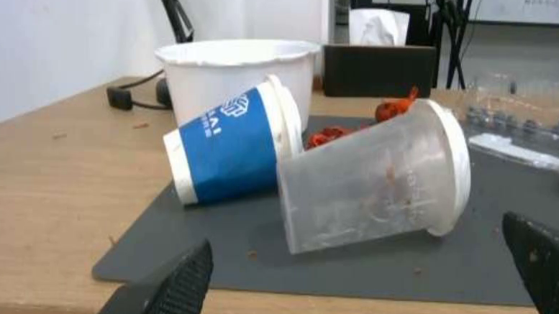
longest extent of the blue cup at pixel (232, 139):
12.9 centimetres.
